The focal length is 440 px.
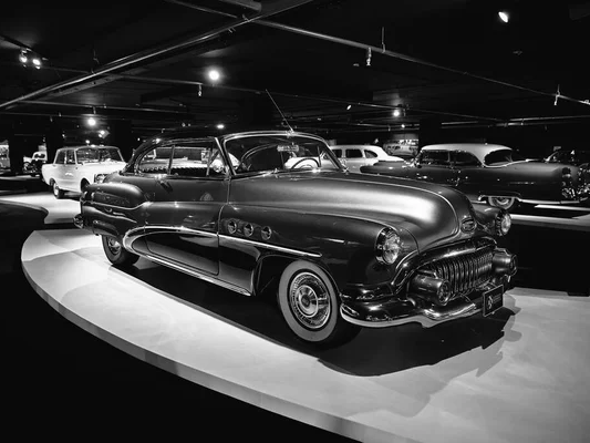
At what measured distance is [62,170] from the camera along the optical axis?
12.6 m

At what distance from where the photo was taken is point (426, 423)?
243 cm

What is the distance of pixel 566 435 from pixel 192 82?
1176 centimetres

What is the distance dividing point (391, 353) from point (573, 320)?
1821 millimetres

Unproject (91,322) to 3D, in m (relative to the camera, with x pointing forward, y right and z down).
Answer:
(3.76, -1.77, 0.88)

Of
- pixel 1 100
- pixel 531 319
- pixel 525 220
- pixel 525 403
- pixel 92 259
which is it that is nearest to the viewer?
pixel 525 403

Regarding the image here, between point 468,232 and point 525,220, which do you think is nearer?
point 468,232

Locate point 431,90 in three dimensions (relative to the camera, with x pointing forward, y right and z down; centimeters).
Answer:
(1552, 477, -460)

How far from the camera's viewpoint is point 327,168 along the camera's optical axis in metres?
4.49

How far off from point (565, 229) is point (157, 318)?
793 centimetres

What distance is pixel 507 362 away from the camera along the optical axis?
313cm

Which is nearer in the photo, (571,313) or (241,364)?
(241,364)

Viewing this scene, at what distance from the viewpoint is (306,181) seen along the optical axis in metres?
3.78

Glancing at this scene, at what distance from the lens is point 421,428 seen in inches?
93.8

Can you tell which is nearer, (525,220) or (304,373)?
(304,373)

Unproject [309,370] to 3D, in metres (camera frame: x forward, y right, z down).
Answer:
(3.02, 0.10, 1.03)

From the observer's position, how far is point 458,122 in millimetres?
27505

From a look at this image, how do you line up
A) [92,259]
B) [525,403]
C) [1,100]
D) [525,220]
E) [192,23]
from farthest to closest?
[1,100] > [525,220] > [192,23] > [92,259] > [525,403]

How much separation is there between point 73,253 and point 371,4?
5.94m

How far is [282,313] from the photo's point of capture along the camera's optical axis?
11.8 ft

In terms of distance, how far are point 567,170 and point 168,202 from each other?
8.18m

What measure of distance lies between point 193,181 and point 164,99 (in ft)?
46.9

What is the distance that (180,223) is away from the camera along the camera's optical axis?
4283 mm
